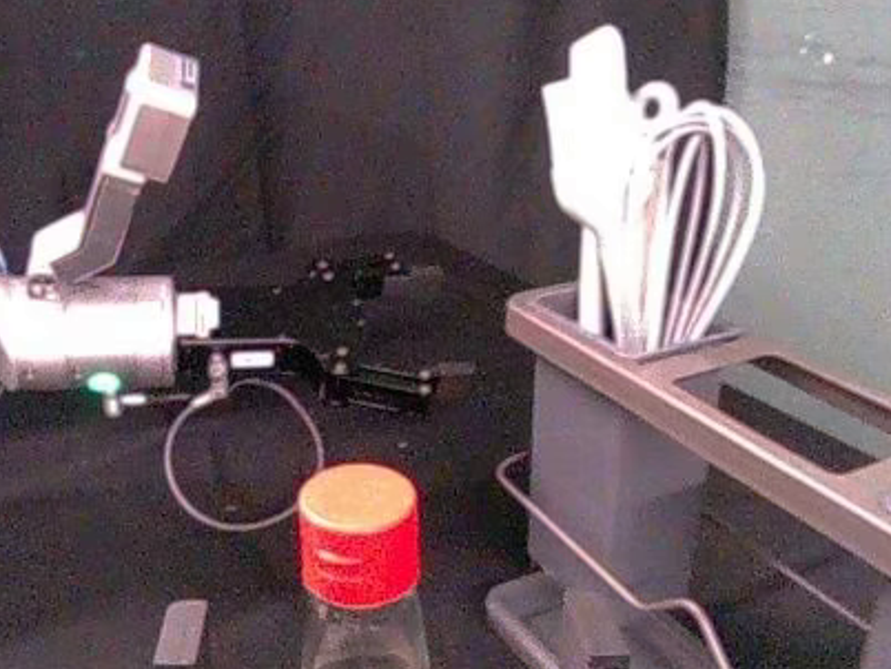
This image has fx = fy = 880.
How wide is the red cap where the fingers would close on it? 0.03 m.
How far away from the viewer does the red cap sit? 0.20 m.
